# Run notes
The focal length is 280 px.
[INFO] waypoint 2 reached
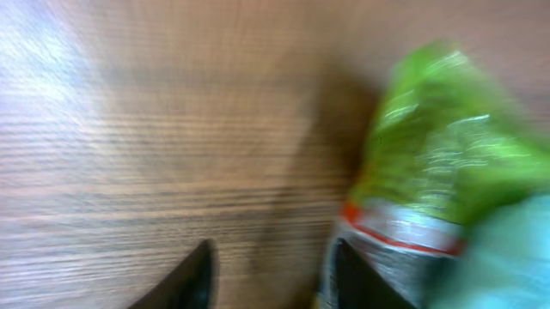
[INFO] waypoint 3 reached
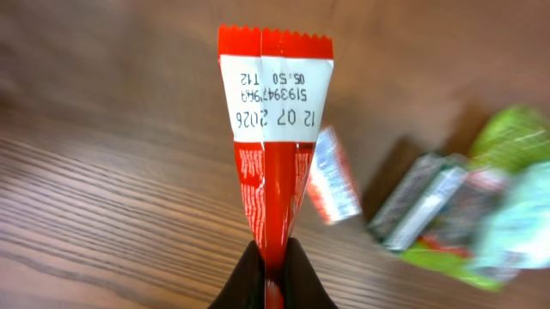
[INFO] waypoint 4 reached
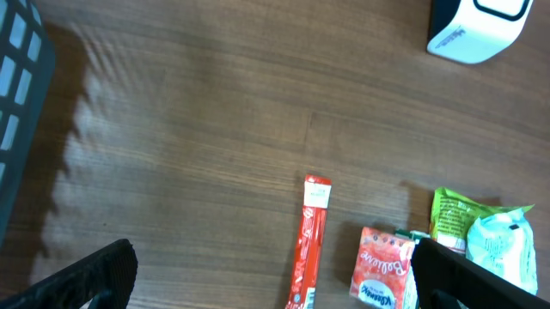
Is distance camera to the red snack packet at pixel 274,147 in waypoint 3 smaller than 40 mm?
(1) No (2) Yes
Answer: 1
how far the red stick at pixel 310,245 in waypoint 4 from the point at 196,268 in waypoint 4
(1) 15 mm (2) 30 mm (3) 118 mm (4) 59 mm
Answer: 3
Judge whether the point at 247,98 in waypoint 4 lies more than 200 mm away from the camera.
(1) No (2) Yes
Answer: 2
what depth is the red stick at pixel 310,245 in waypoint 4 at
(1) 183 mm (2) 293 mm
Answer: 2
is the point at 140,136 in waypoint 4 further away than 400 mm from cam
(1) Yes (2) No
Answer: 2
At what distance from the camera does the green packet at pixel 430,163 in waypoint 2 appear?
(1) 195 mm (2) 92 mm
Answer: 2
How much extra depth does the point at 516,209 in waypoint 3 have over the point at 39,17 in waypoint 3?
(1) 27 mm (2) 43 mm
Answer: 2
